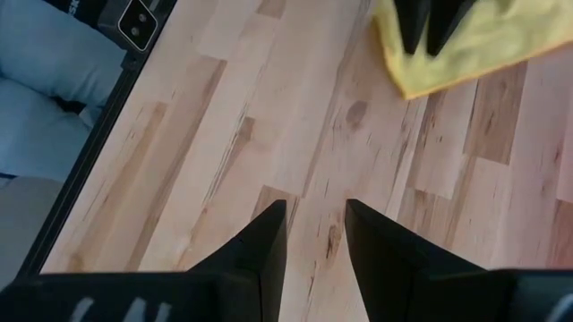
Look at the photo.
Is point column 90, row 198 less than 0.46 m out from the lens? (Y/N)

Y

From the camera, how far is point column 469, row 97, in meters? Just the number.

0.298

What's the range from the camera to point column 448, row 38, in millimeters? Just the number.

274

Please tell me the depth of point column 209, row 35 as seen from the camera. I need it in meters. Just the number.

0.339

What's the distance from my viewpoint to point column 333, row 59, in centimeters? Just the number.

32.0

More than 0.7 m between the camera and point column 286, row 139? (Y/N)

N

